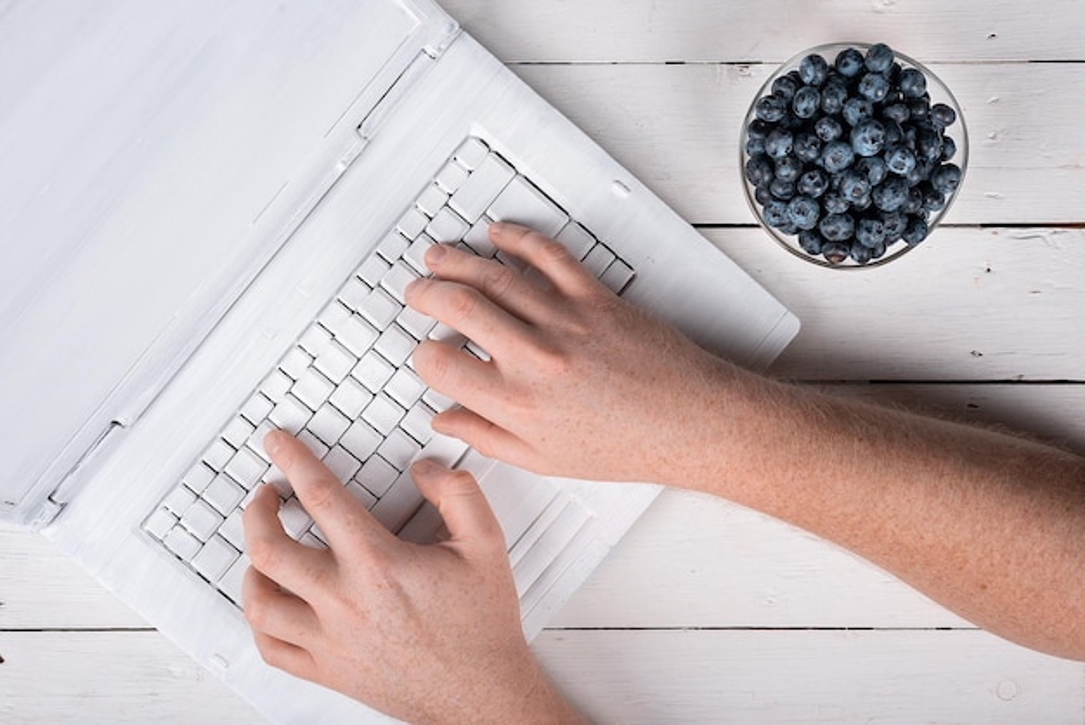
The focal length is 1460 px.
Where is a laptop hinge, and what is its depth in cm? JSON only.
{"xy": [404, 85], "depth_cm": 81.7}
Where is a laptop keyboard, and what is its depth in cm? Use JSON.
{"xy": [361, 377], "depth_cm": 83.9}
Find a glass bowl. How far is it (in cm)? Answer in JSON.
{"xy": [841, 174], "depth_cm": 80.7}
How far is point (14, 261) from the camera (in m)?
0.772
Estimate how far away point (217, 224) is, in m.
0.801
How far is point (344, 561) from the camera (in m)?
0.833
